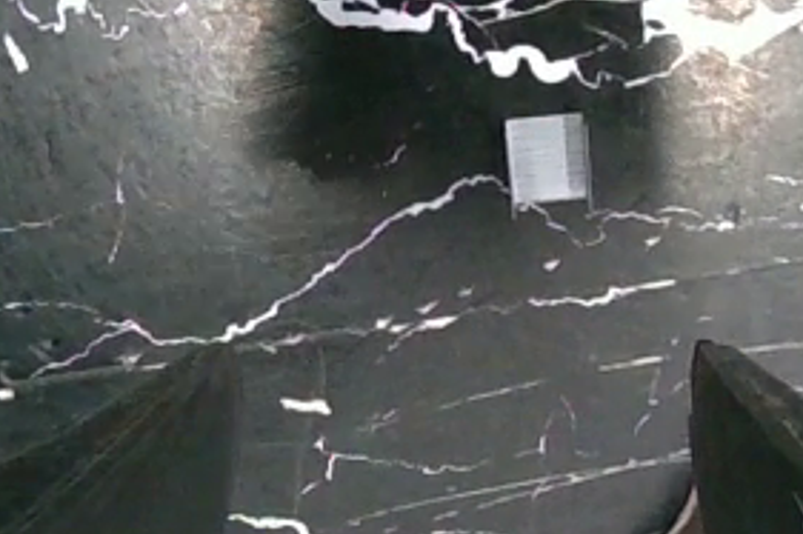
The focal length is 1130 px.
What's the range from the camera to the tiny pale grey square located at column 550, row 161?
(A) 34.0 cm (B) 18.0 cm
B
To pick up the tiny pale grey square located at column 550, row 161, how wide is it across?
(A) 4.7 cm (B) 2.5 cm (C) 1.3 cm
C
